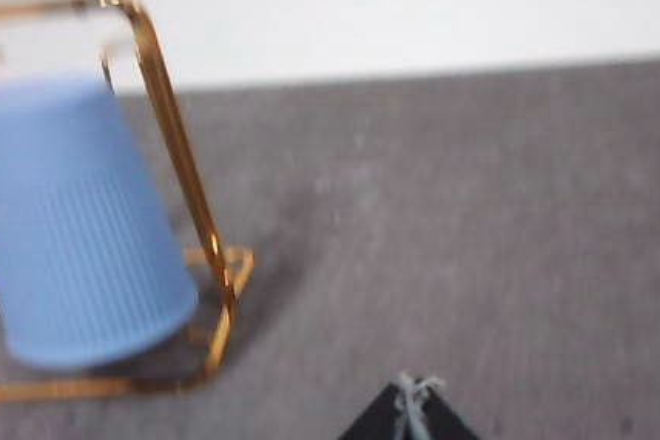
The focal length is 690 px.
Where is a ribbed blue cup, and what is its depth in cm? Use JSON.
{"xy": [91, 281], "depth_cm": 28.0}
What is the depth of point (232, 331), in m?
0.373
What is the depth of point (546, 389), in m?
0.310
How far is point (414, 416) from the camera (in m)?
0.111
